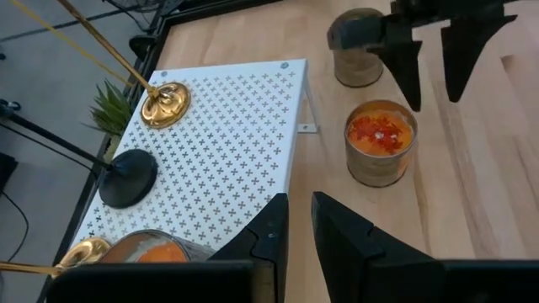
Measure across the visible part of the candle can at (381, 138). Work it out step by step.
Actual span ≈ 10.7 cm
Edge pixels: (381, 100), (381, 187)
Span in the image = 187 - 100 = 87 px
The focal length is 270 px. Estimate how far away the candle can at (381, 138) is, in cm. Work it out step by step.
Distance = focal length · actual span / span in the image = 270 · 10.7 / 87 = 33.2 cm
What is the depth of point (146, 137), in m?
0.321
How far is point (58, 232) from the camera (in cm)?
160.3
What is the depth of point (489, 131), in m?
0.346
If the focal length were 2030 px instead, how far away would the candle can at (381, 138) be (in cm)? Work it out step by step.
Distance = focal length · actual span / span in the image = 2030 · 10.7 / 87 = 249.7 cm
